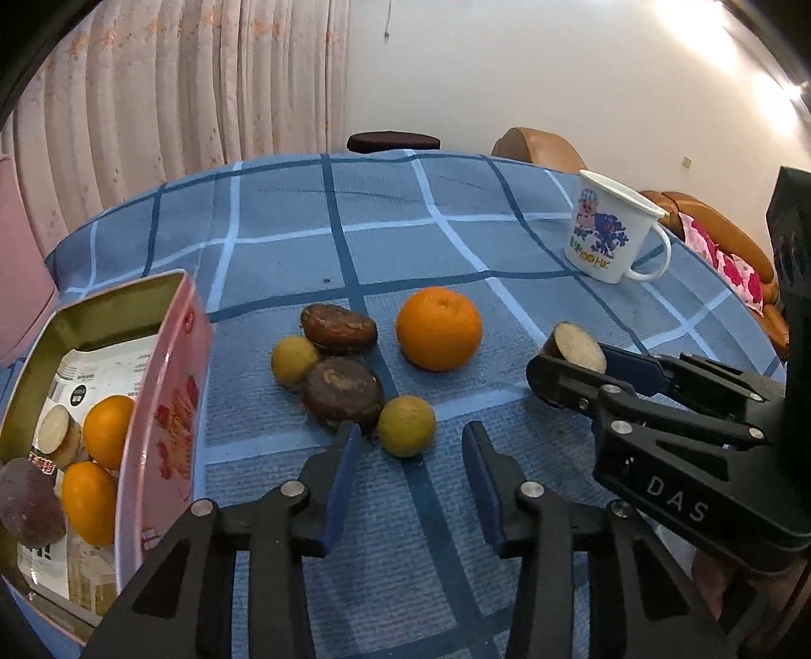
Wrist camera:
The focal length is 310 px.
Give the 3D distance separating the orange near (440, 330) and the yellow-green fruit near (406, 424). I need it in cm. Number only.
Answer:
5
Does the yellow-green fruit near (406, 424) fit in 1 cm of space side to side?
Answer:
no
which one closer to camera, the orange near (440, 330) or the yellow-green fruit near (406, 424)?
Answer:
yellow-green fruit
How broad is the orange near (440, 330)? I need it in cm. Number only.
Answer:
4
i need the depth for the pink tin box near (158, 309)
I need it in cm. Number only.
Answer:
16
